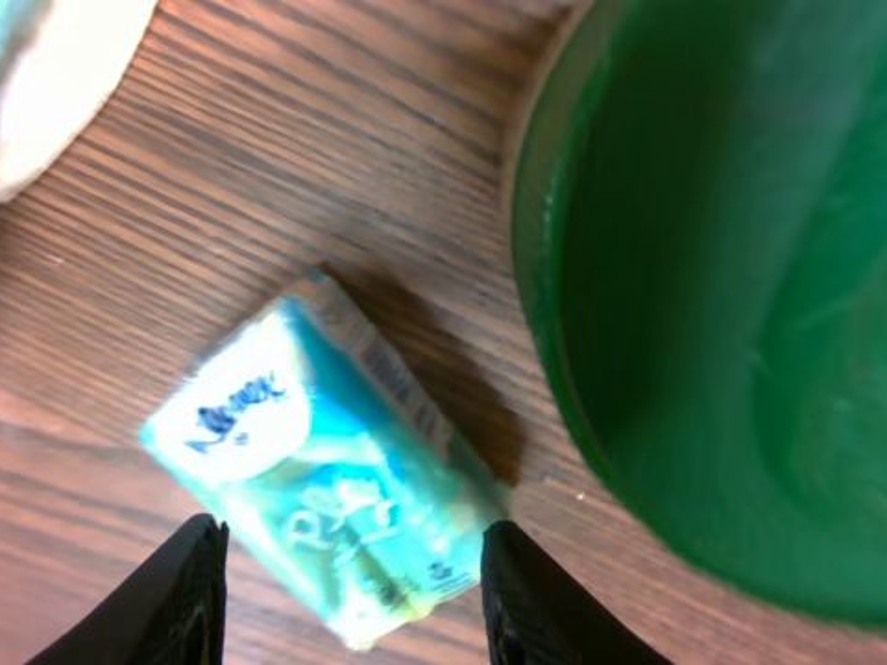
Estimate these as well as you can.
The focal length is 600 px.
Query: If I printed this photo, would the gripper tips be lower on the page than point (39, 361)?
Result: Yes.
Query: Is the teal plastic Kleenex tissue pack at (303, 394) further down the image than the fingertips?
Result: No.
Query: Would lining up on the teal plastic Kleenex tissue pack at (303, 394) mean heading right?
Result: No.
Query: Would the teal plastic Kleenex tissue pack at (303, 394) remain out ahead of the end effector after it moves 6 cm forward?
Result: No.
